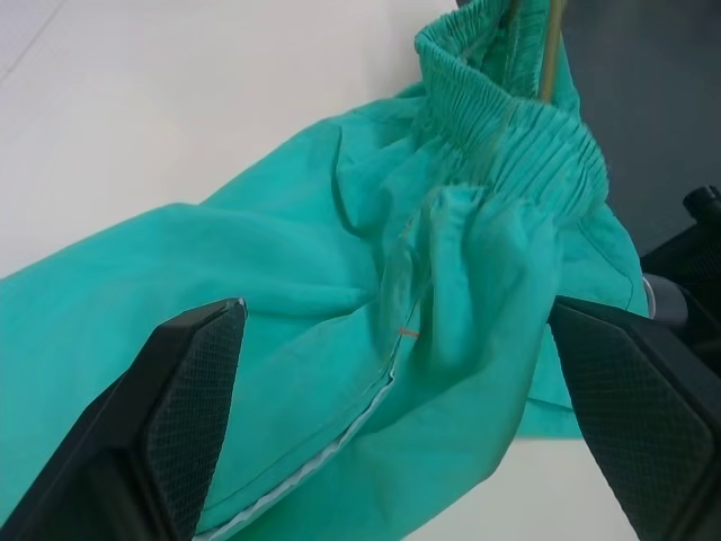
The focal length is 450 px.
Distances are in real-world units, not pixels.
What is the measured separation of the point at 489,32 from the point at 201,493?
20.7 centimetres

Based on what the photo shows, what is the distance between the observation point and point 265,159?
249 mm

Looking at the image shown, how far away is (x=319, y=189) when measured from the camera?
22.1 centimetres

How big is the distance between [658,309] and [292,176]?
32.1 centimetres

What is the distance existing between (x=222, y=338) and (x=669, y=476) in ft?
0.257

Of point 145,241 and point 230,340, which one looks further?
point 145,241

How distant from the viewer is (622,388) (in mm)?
75

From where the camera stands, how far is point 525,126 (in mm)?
119

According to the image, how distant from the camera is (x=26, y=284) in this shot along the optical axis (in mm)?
186

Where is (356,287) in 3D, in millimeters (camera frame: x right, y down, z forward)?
(-2, 5, 182)

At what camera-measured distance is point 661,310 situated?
0.366 meters

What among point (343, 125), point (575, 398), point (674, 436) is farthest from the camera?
point (343, 125)

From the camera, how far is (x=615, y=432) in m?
0.075

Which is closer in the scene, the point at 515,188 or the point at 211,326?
the point at 211,326

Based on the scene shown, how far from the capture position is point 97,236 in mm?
203

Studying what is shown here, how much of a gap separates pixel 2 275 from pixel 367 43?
0.322 meters

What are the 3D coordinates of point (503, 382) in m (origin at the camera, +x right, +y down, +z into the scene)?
(0.030, 0.023, 0.096)

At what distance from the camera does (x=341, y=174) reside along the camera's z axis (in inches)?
8.61

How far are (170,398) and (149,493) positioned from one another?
0.013 m

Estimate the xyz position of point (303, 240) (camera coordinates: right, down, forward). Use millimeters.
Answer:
(-26, -15, 195)

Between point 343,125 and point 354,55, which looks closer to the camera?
point 343,125

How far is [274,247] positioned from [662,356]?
0.149m

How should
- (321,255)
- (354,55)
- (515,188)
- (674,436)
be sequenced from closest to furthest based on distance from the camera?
(674,436) → (515,188) → (321,255) → (354,55)
